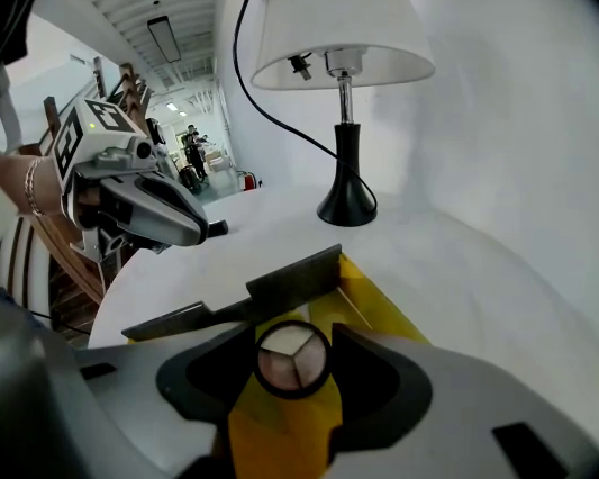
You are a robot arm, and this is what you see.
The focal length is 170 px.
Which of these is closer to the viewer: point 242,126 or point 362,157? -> point 362,157
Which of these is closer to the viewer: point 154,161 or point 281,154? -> point 154,161
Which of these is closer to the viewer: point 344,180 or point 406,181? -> point 344,180
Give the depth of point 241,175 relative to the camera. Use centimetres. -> 179.1 cm
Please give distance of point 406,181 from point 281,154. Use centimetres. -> 71.7 cm
